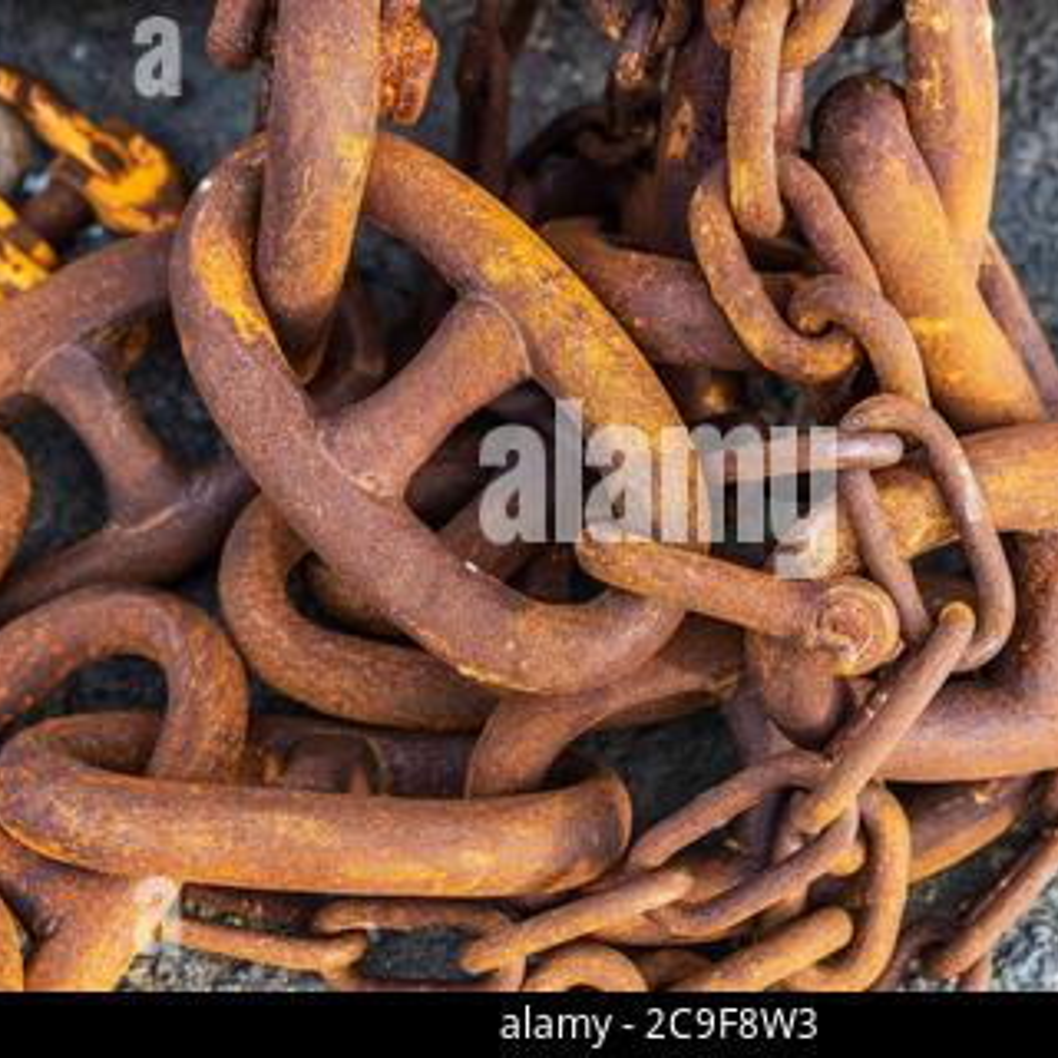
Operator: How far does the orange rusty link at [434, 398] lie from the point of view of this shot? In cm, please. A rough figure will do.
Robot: 106 centimetres.
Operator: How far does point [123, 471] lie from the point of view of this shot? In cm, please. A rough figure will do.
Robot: 116 centimetres.
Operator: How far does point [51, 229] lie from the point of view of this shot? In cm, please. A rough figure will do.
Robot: 123 centimetres.
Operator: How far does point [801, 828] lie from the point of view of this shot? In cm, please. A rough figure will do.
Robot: 106 centimetres.
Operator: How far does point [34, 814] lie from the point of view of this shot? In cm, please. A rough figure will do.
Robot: 104 centimetres.
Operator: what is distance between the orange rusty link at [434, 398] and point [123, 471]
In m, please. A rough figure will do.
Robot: 0.17 metres.
